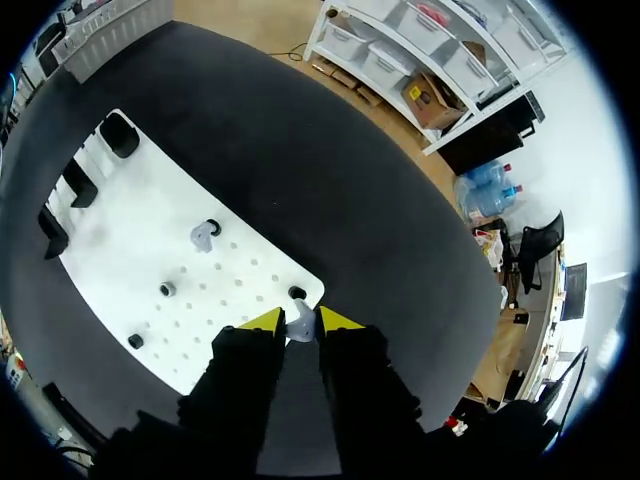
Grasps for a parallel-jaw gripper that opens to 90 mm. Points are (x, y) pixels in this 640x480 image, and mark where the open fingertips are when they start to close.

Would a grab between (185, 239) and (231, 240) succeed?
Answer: Yes

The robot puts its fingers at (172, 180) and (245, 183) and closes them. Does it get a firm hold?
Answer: No

